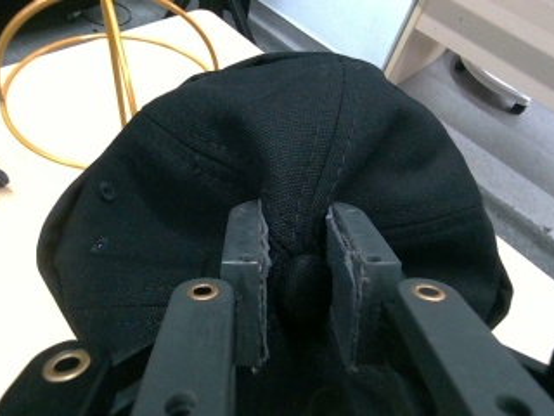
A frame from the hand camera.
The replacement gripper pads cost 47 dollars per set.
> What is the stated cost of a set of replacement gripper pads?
The stated cost is 47 dollars per set.
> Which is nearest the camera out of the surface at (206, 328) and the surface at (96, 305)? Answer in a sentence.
The surface at (206, 328) is closest.
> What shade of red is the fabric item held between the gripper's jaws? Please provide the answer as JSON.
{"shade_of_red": null, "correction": "The fabric item is not red; it is black."}
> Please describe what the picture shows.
The picture shows a robotic gripper positioned around a dark cap on a pale tabletop, with a gold-coloured wire object behind it.
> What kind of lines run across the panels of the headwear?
Lines of stitching run along the seams of its panels.
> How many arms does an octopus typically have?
An octopus typically has eight arms.
